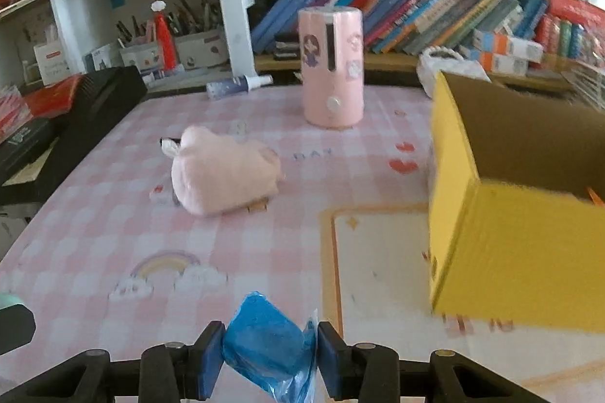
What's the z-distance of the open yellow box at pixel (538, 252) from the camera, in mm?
170
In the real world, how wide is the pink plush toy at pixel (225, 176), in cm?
7.5
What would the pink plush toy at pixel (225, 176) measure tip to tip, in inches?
4.1
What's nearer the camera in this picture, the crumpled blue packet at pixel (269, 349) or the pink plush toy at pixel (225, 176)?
crumpled blue packet
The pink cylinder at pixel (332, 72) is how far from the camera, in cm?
41.5
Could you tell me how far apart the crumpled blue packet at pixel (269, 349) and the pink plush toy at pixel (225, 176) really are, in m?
0.221
